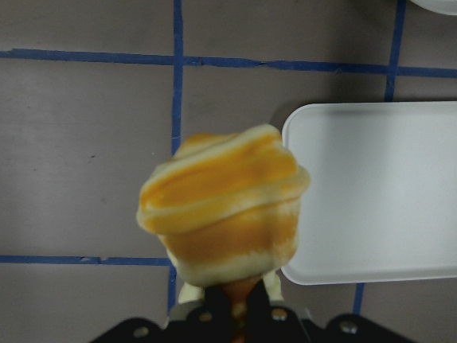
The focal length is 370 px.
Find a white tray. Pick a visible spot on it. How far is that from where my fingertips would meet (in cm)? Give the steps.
Where the fingertips would meet: at (231, 287), depth ≈ 16.0 cm
White tray: at (378, 219), depth ≈ 44.5 cm
Forward = object depth − fingertip depth = 44.5 − 16.0 = 28.5 cm
Right of the fingertips ≈ 19.7 cm
Down from the fingertips ≈ 2.4 cm
Total distance = √(forward² + right² + down²) = √(28.5² + 19.7² + 2.4²) = 34.7 cm
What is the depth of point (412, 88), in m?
0.413
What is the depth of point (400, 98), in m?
0.415
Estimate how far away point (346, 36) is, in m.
0.397
